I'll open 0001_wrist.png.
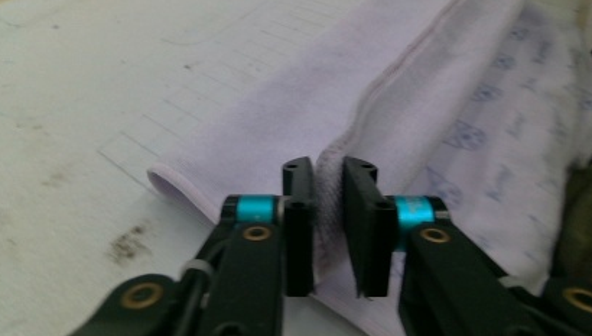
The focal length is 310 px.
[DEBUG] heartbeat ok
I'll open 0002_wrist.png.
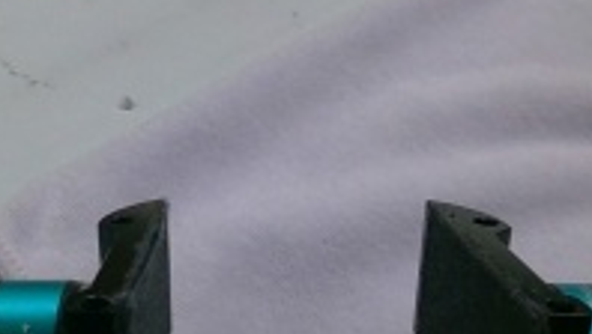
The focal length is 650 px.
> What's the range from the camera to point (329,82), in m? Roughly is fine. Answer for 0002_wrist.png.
0.25 m.
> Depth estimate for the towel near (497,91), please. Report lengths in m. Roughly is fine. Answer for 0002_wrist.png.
0.25 m.
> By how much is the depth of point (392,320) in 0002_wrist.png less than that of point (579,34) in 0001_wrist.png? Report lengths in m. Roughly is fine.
0.10 m.
